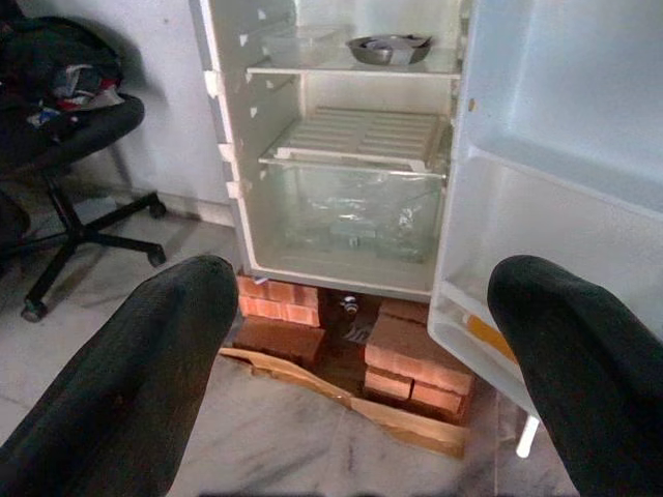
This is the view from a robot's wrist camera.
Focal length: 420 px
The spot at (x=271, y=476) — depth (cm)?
82.5 centimeters

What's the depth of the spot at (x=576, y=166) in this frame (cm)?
46.4 centimeters

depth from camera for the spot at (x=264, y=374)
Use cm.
99.6 centimeters

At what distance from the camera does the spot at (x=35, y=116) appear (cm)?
98.3 centimeters

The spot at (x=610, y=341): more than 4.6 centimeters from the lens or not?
yep

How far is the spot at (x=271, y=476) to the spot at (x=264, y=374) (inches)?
9.1 inches

